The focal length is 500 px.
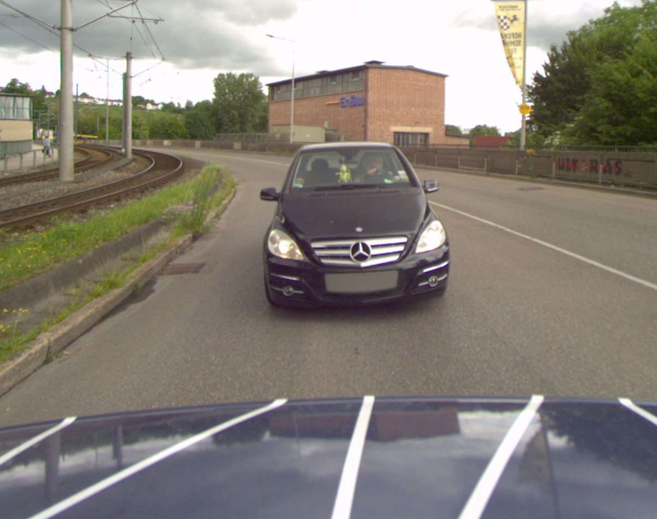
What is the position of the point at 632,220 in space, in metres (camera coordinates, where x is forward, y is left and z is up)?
(9.17, -5.86, 0.71)

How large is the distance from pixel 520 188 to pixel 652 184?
414 cm

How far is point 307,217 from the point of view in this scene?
498cm

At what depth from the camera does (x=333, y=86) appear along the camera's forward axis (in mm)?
52404

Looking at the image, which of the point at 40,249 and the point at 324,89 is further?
the point at 324,89

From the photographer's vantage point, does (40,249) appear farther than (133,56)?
No

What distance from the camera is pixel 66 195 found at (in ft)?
51.8

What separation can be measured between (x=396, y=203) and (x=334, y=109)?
49909 mm

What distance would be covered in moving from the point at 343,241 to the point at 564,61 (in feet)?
89.8

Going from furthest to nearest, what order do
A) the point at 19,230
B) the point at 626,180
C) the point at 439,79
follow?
the point at 439,79, the point at 626,180, the point at 19,230

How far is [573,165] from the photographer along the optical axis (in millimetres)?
14361

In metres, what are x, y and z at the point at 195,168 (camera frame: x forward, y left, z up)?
(26.76, 6.91, 4.93)

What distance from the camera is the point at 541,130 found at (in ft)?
90.4

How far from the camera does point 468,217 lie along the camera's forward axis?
10276 mm

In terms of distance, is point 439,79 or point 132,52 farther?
point 439,79

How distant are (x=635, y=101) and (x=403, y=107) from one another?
108 feet

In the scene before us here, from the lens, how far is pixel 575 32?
3065 centimetres

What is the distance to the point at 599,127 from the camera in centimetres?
1955

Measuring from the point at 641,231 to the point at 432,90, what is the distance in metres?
46.7

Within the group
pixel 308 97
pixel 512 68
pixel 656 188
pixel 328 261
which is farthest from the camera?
pixel 308 97

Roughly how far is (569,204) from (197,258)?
8579 mm

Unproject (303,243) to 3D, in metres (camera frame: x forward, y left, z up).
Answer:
(4.56, 0.19, 0.16)

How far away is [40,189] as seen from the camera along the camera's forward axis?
16017 millimetres
